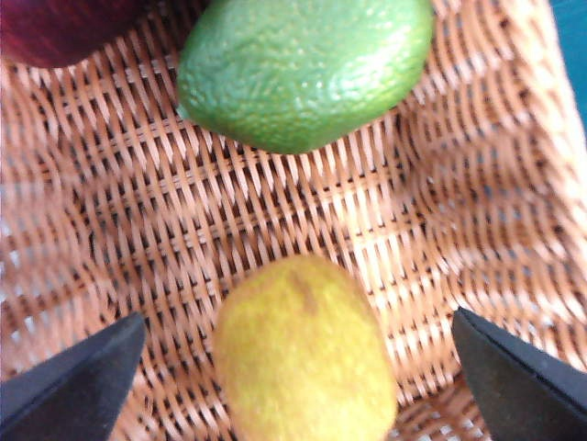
How far is the spot at 320,201 from me, looking through this camera (centimeters)?

The camera sees the spot at 320,201 at a depth of 17.3cm.

Could you tell me how far apart the green fruit at 303,74 and the golden oval fruit at 303,353 really are (centimeters)?

The Euclidean distance from the green fruit at 303,74 to the golden oval fruit at 303,353 measures 8.3cm.

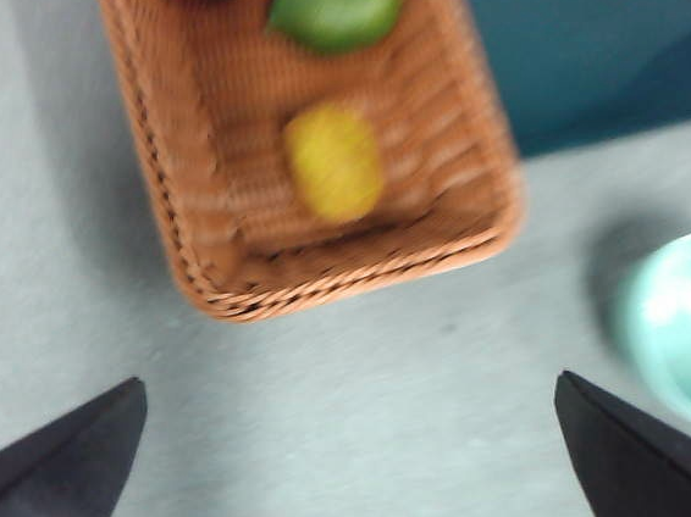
How far is the bowl at 686,327 from me, looking through this camera (centimeters)?

The camera sees the bowl at 686,327 at a depth of 38.5cm.

Could you tell me how far apart the basket at 243,159 and the bowl at 686,327 really are (centimeters)?

The Euclidean distance from the basket at 243,159 to the bowl at 686,327 measures 32.3cm.

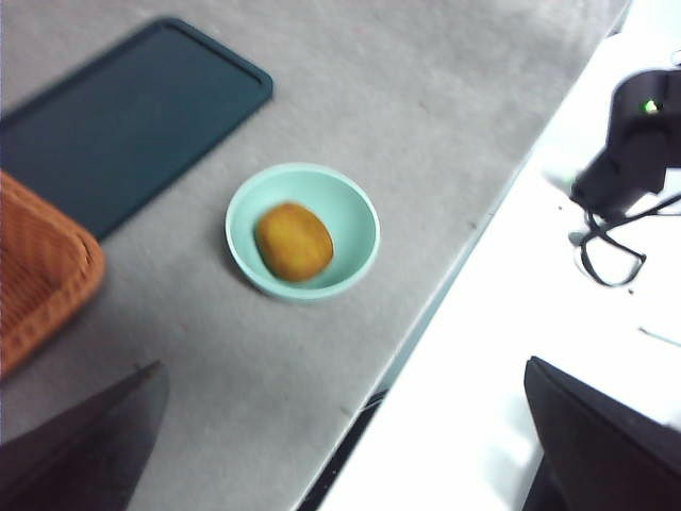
How far is the orange-brown fruit at 295,241 from me, looking through this camera (centimeters)?

The camera sees the orange-brown fruit at 295,241 at a depth of 38.6cm.

Could you tell me how far apart the orange-brown fruit at 295,241 and the mint-teal bowl at 359,208 really are (centimeters)?

The Euclidean distance from the orange-brown fruit at 295,241 to the mint-teal bowl at 359,208 measures 6.7cm.

